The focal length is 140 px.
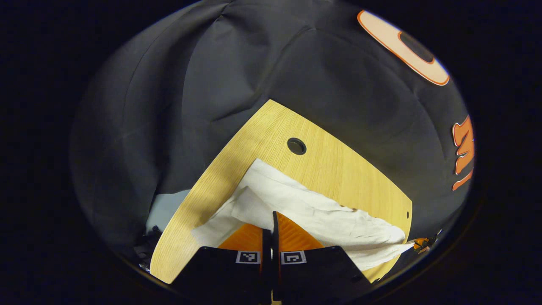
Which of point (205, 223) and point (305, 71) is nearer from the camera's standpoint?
point (205, 223)

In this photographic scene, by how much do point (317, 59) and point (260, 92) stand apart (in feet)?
0.603

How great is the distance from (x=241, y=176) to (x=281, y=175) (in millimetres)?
70

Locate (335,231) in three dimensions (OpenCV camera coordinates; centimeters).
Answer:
(12.6, 16.7, 20.0)

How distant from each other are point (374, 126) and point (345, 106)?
0.339 feet

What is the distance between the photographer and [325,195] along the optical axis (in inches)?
9.79

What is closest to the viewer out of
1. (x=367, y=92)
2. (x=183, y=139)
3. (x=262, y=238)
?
(x=262, y=238)

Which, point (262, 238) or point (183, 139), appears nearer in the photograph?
point (262, 238)

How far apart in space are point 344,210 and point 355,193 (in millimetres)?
78

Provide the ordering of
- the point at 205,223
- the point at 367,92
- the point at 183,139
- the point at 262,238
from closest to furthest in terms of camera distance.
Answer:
the point at 262,238
the point at 205,223
the point at 367,92
the point at 183,139

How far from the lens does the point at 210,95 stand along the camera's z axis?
23.6 centimetres

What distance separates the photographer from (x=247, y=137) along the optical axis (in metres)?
0.263

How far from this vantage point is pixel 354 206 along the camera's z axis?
0.257 meters

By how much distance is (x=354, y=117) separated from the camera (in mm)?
290

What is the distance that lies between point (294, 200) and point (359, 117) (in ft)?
0.919

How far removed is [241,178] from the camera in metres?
0.213

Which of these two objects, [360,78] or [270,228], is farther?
[360,78]

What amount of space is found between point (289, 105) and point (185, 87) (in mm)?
270

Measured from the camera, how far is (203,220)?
15.5 cm

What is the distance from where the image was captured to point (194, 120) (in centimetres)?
26.1

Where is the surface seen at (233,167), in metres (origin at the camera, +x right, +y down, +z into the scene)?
(-0.062, 0.024, 0.218)

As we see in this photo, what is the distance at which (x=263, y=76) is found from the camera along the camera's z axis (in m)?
0.280

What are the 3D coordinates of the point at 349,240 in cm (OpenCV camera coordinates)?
(16.4, 20.3, 19.1)
